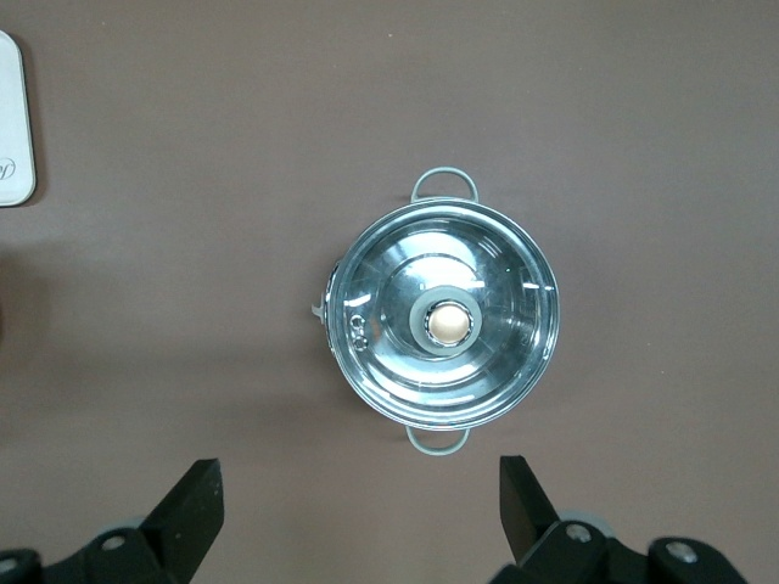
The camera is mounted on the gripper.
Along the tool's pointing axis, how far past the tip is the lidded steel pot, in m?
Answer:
Approx. 0.274 m
